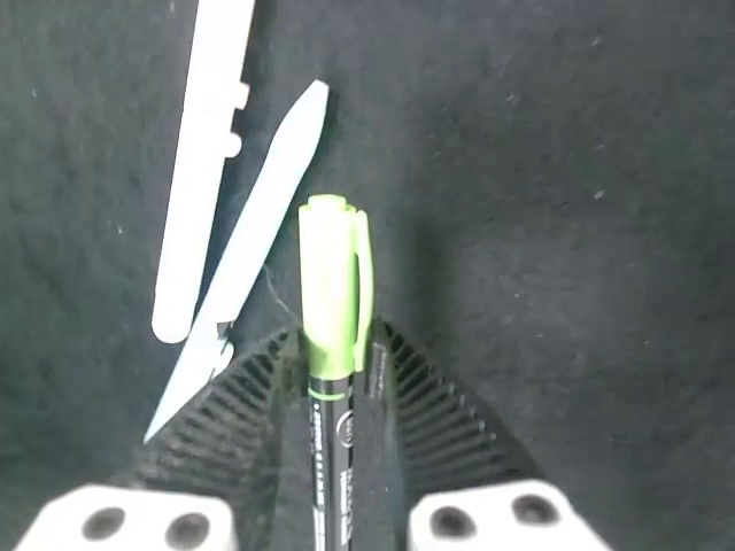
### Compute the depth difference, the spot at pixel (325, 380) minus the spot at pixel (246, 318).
-38mm.

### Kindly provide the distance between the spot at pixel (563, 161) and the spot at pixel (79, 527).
134mm.

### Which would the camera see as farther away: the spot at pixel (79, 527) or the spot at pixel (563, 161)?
The spot at pixel (563, 161).

